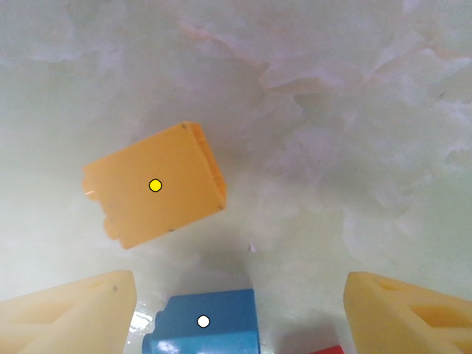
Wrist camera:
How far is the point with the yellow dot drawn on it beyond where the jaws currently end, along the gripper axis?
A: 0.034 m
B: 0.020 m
B
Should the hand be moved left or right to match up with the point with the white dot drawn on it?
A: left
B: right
A
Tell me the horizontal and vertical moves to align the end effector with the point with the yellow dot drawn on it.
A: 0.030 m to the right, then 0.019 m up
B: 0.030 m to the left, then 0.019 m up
B
